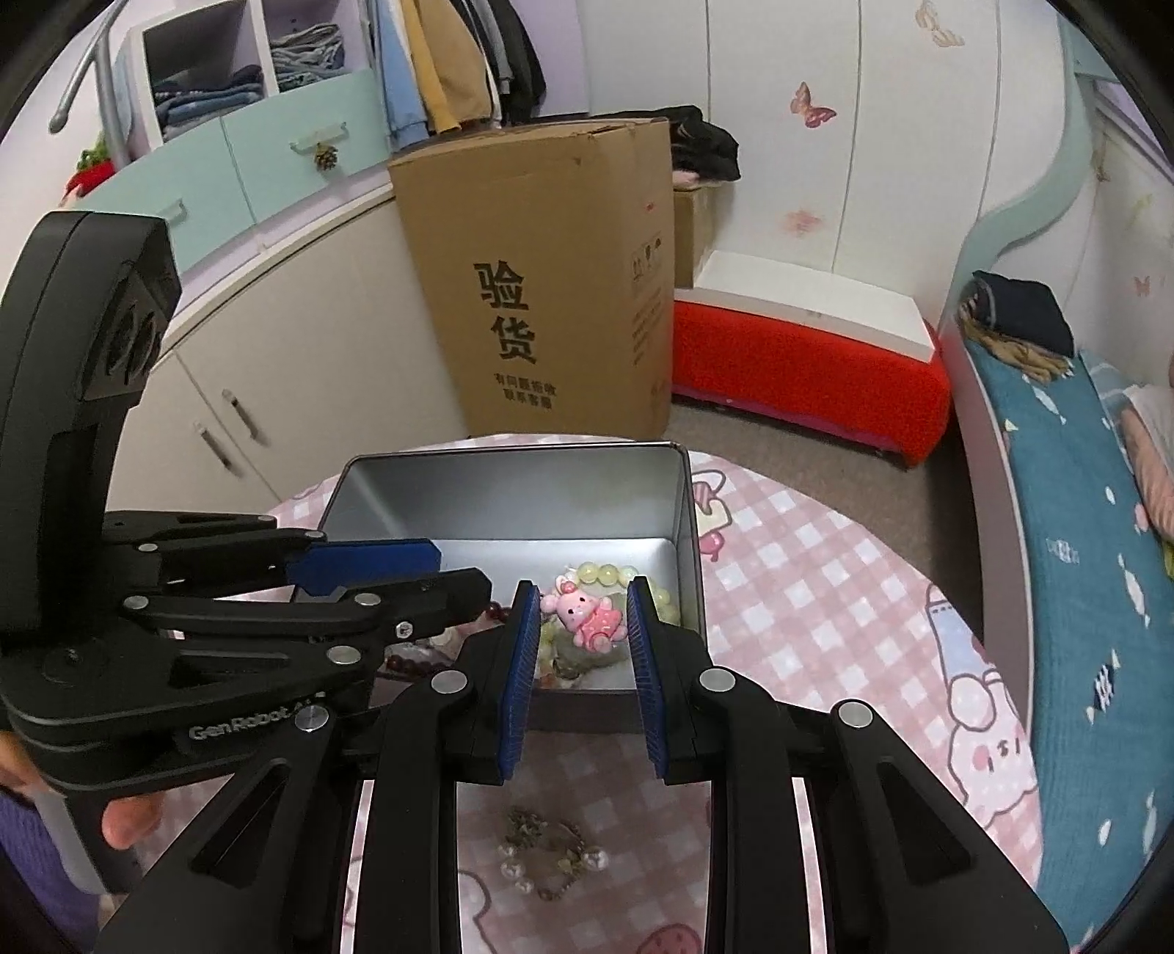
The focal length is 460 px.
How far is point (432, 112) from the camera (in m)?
0.653
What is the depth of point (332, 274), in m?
0.659
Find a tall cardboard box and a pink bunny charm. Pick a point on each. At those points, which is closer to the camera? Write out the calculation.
Tall cardboard box: at (540, 233), depth ≈ 64.4 cm
Pink bunny charm: at (588, 617), depth ≈ 12.0 cm
Compare the depths: 12.0 < 64.4
Answer: pink bunny charm
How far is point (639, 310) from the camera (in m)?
0.775
